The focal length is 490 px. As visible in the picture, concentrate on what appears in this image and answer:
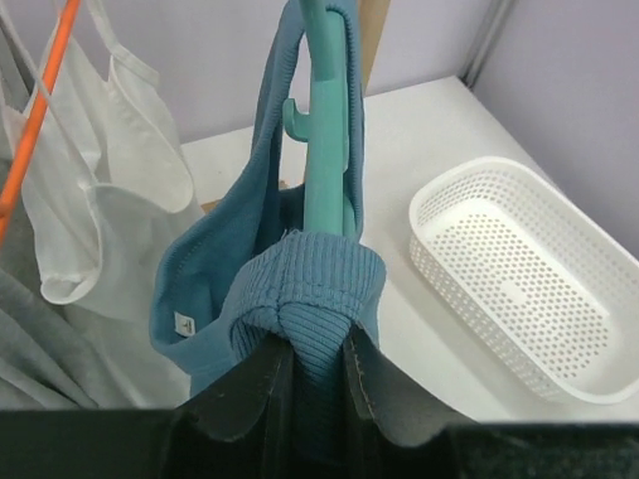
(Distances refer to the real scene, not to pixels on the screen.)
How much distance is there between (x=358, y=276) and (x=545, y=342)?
2.097 feet

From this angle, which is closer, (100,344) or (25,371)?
(25,371)

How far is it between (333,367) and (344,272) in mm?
22

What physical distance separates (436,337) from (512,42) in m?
0.585

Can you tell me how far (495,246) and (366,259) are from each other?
2.232 ft

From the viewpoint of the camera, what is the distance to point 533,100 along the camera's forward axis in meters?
0.905

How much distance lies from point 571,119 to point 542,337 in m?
0.402

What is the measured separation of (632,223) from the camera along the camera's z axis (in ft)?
2.625

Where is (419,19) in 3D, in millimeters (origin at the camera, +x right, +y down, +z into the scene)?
(167, -370, 842)

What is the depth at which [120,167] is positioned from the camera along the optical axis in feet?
1.131

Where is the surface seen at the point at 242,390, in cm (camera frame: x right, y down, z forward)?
(-1.4, 2.7, 8.6)

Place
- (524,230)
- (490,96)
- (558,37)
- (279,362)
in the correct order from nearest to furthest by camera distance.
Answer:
1. (279,362)
2. (524,230)
3. (558,37)
4. (490,96)

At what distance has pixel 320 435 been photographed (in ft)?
0.351

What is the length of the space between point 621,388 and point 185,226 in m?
0.527

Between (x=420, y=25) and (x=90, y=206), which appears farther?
(x=420, y=25)

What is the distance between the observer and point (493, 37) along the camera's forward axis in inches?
36.69

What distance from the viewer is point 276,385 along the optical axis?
0.088 meters

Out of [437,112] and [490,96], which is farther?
[490,96]

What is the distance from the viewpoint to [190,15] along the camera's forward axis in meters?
0.643

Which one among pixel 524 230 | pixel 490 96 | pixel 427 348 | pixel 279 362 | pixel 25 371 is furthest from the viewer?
pixel 490 96

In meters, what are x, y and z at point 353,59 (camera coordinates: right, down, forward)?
(0.011, -0.056, 0.156)

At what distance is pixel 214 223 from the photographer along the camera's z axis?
0.612ft

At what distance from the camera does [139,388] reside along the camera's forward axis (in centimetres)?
39.9
